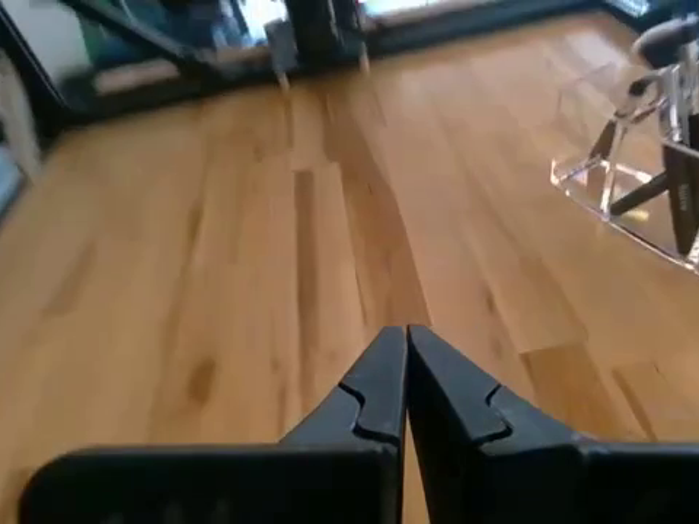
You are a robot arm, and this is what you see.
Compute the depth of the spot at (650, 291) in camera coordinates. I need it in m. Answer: 0.283 metres
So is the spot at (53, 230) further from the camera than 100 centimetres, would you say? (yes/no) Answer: No
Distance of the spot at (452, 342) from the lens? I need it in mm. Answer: 286 millimetres
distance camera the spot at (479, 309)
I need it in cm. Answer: 30.0 centimetres
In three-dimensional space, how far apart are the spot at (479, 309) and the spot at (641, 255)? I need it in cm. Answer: 11.4 centimetres
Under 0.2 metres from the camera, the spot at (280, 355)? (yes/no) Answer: No
